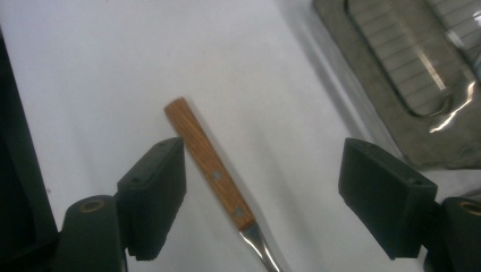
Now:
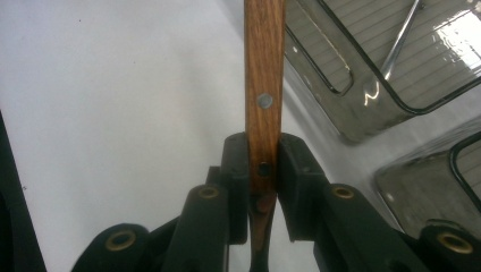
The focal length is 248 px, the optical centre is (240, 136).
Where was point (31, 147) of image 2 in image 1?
[54, 146]
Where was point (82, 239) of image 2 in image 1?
hidden
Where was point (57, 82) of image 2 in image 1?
[81, 72]
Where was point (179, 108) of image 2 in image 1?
[218, 113]
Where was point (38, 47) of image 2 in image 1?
[59, 29]
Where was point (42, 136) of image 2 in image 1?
[66, 134]
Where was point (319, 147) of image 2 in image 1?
hidden
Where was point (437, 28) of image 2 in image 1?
out of view
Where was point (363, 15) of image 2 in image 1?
[442, 12]
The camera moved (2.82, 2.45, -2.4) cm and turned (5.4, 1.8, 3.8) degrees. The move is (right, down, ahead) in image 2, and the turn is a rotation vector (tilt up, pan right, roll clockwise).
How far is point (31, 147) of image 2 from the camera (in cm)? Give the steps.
In image 1: (54, 146)
Lens distortion: small
With the camera's turn undone = (54, 146) rotated by (-5.4, -1.8, -3.8) degrees = (41, 183)
Shift in y = 183 − 147 = 36 px
Pixels from centre = 183 − 136 = 47 px
Depth = (focal length × move down − pixels from centre × move ahead) / shift = (248 × 2.45 − 47 × (-2.4)) / 36 = (607.6 − (-112.8)) / 36 = 720.4 / 36 = 20.0 cm
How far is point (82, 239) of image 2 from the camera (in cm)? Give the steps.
In image 1: hidden, so can't triangulate
Estimated depth ≈ 18.0 cm
